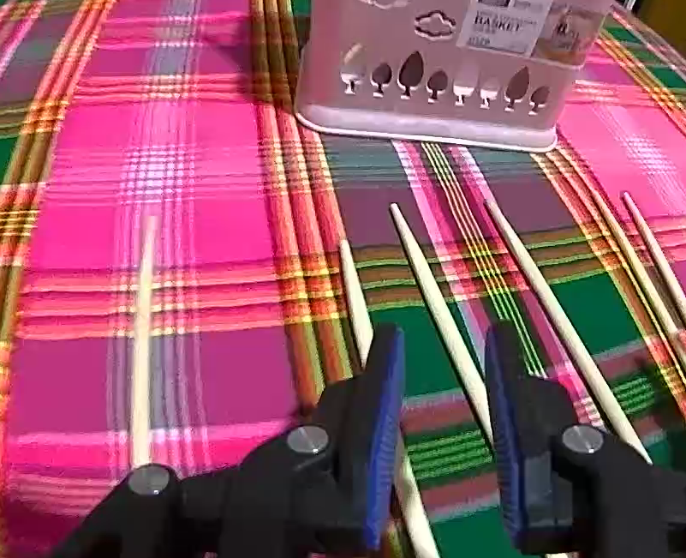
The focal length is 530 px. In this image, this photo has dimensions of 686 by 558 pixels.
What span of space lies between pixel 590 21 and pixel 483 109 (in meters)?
0.07

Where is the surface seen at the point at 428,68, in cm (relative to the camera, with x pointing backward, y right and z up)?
(-23.2, 3.9, 9.9)

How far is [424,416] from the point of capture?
6.81 inches

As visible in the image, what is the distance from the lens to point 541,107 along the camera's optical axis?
25.0 centimetres

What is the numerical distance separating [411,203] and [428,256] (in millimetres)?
30

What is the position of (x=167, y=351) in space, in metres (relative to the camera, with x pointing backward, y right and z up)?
(-0.177, -0.062, -0.026)

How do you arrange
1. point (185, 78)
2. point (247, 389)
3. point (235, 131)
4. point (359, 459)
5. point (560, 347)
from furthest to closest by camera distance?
1. point (185, 78)
2. point (235, 131)
3. point (560, 347)
4. point (247, 389)
5. point (359, 459)

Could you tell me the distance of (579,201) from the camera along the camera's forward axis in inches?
9.63

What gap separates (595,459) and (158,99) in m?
0.26

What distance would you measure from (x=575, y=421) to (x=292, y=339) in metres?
0.12

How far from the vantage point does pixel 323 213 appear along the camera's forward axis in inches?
8.78

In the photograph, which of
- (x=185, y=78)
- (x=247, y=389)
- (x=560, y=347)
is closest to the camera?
(x=247, y=389)

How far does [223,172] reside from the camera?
23.0 cm

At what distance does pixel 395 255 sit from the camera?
0.21 metres

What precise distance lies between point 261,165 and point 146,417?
0.409ft

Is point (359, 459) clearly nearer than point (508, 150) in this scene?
Yes

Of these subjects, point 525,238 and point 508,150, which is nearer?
point 525,238

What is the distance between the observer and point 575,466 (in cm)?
7.2

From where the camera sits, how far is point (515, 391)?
93 mm

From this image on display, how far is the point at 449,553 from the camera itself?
0.476 ft

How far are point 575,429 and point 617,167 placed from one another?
0.784 ft

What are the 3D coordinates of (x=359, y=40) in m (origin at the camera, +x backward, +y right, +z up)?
(-0.221, 0.005, 0.107)

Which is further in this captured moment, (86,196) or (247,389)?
(86,196)
